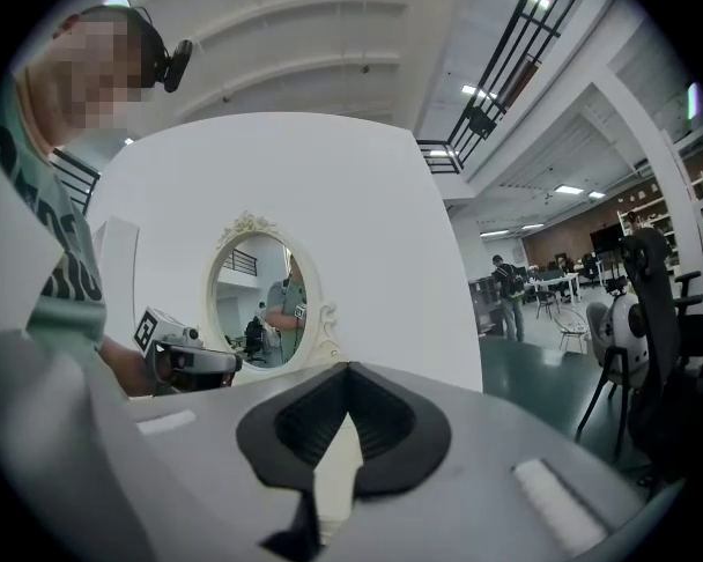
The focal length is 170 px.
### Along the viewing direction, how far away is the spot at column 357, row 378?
about 3.8 in

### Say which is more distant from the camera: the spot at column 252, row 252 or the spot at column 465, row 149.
the spot at column 465, row 149

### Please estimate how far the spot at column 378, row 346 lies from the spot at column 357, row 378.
about 22.7 in

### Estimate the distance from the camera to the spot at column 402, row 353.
about 25.0 in

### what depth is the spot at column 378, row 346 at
about 24.9 in

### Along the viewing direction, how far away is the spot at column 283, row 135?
about 29.1 in

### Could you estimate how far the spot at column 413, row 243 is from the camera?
about 27.3 in

